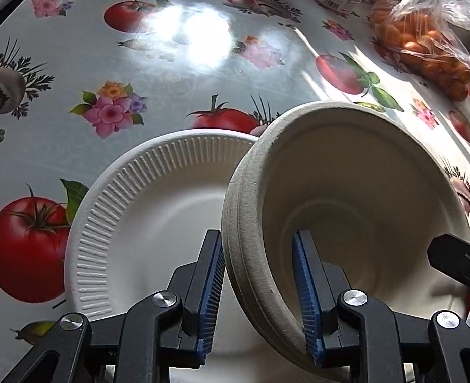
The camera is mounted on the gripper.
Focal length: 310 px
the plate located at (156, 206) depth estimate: 175 mm.
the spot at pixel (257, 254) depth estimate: 97 mm.
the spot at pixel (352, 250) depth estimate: 166 mm.
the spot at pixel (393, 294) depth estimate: 150 mm.
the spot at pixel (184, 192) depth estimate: 184 mm.
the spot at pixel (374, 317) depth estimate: 71 mm.
